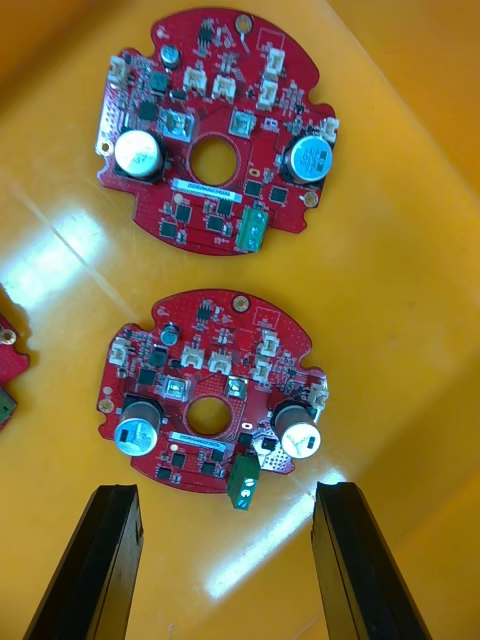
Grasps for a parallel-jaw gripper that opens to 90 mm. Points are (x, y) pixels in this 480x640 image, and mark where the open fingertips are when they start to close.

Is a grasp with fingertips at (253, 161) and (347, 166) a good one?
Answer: Yes

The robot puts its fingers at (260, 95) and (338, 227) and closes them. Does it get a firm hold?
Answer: Yes

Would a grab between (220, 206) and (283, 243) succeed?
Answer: Yes

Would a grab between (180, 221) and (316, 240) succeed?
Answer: Yes

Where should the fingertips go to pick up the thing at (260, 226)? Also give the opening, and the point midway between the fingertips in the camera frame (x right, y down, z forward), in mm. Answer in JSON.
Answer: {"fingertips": [[213, 220], [286, 239]], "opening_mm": 31, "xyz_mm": [8, -33, 160]}

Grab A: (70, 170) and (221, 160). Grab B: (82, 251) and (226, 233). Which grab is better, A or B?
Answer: A

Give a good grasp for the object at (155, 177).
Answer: [[112, 195], [183, 116]]

